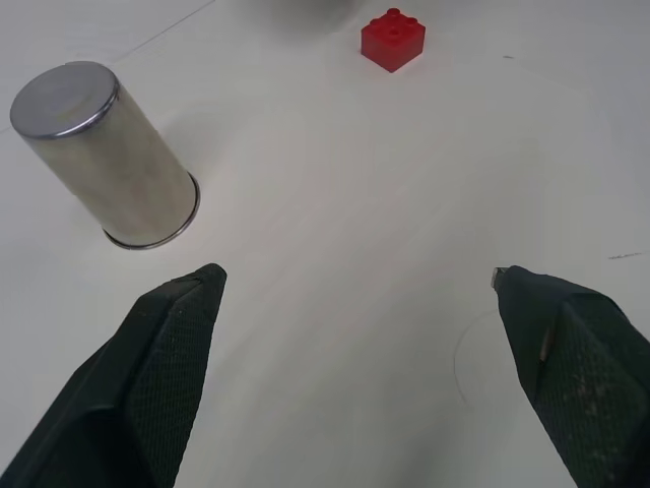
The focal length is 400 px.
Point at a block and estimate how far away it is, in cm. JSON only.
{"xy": [393, 42], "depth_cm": 26.1}
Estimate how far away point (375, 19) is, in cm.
26.8
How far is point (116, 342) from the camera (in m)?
0.065
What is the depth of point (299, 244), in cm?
22.1
